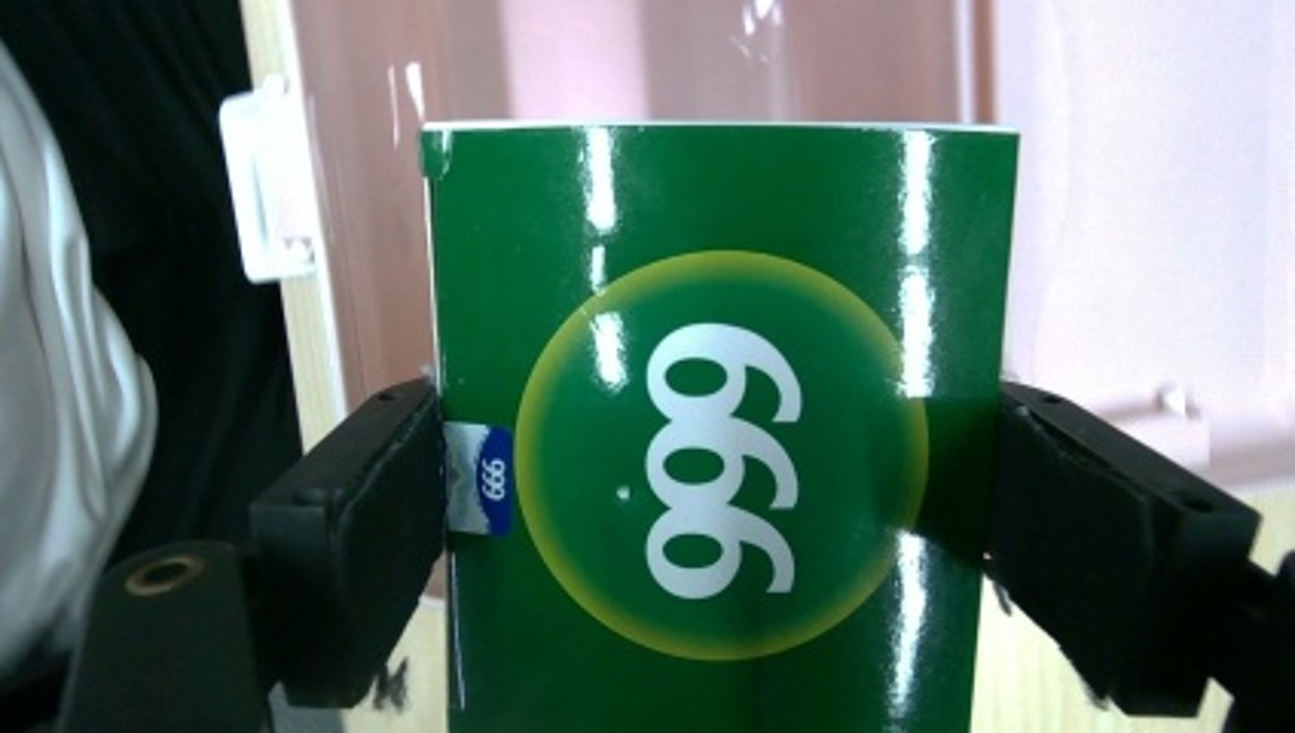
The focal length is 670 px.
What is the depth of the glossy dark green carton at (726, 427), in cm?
8.7
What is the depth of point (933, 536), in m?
0.086
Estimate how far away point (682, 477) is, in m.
0.085
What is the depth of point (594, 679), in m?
0.090
